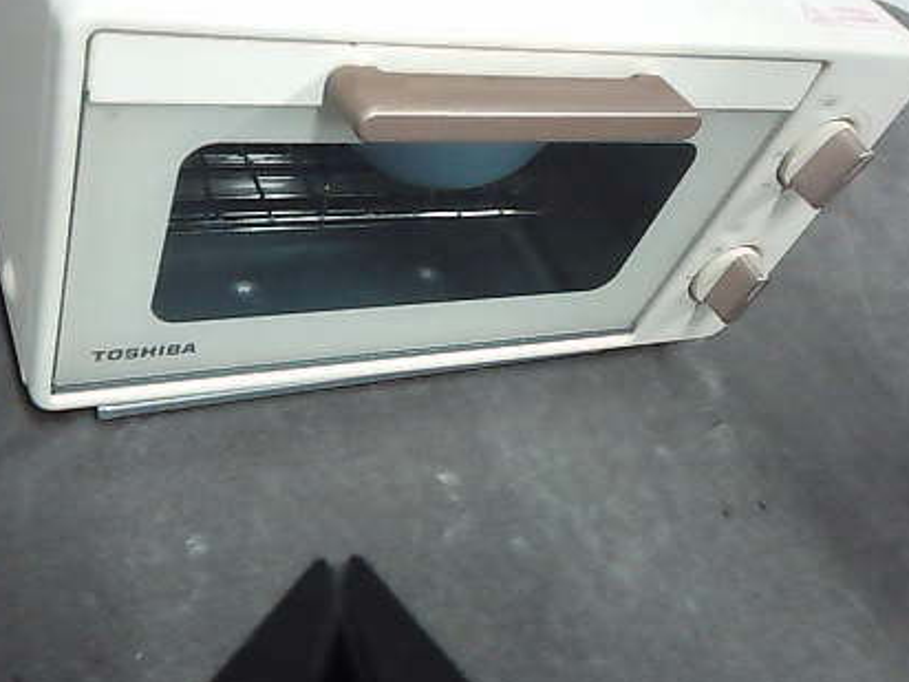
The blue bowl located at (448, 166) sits twenty-seven centimetres from the gripper's fingertips.
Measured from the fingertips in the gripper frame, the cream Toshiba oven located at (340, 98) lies zero centimetres left, three centimetres up and twenty-one centimetres forward.
